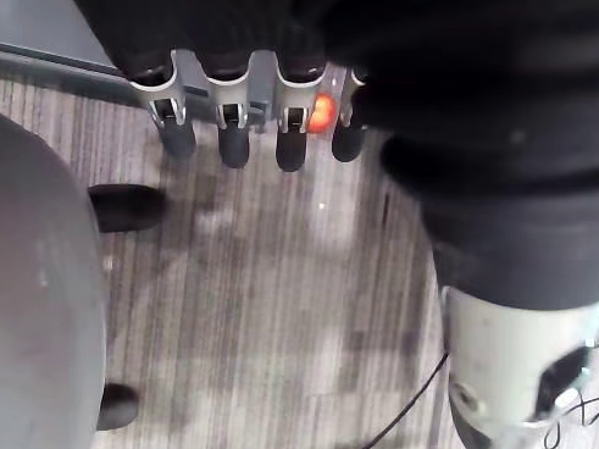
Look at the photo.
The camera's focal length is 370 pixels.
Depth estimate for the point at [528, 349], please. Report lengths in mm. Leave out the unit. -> 83
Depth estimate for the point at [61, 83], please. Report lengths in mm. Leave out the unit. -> 477
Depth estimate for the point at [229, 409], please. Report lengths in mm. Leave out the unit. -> 582
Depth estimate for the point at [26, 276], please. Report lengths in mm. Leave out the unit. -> 151
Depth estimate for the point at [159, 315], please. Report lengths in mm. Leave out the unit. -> 542
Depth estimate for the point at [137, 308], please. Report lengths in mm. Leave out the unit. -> 530
